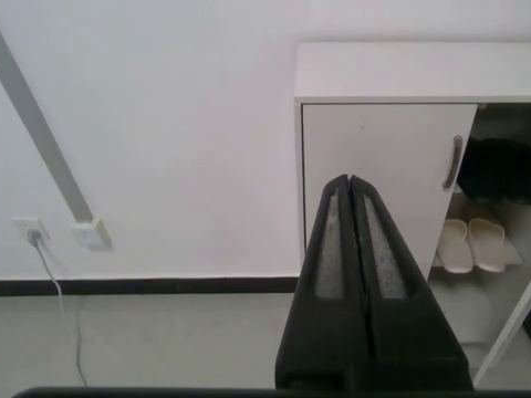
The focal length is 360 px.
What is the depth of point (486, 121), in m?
0.795
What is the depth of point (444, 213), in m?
0.599
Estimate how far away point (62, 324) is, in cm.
103.9
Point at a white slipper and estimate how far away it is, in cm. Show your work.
Location: (487, 232)
Edge pixels: (470, 246), (501, 244)
Size in pixels = √((501 − 470)² + (246 − 244)²) = 31 px
True size ≈ 7.1 cm
Distance = focal length × true size / size in pixels = 360 × 7.1 / 31 = 82.5 cm
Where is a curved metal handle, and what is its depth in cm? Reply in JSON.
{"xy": [457, 137], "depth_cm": 50.6}
